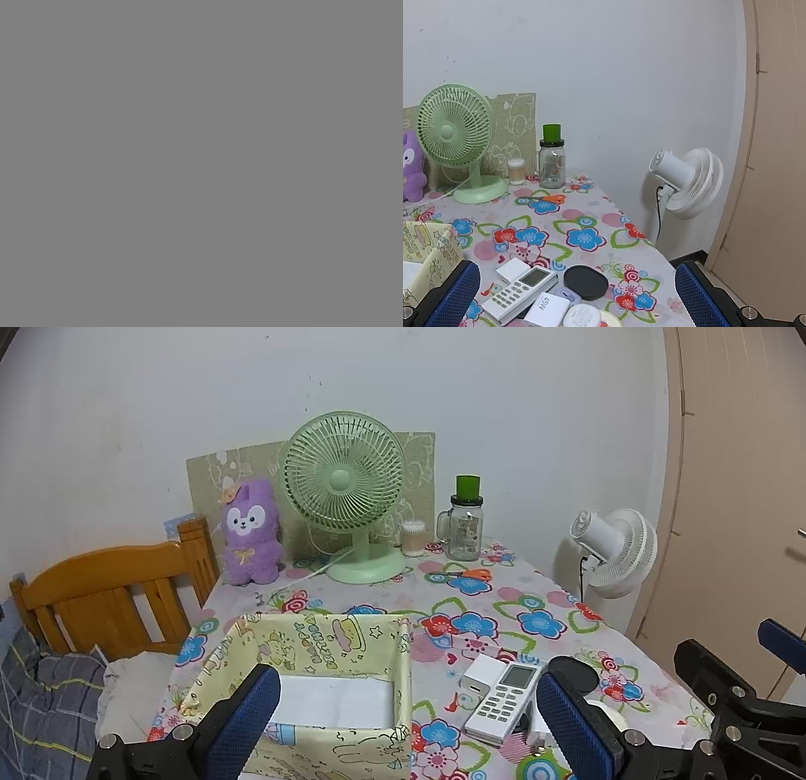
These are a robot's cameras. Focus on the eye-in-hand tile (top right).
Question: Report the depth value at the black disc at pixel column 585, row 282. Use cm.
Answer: Depth: 31.9 centimetres.

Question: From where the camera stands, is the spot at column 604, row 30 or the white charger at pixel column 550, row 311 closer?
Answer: It's the white charger at pixel column 550, row 311.

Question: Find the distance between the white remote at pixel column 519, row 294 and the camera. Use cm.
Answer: That's 26.8 centimetres.

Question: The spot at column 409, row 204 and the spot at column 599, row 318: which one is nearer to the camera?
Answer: That's the spot at column 599, row 318.

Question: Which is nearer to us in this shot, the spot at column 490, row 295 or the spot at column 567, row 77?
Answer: That's the spot at column 490, row 295.

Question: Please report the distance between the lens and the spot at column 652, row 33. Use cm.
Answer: Maybe 80.2 centimetres.

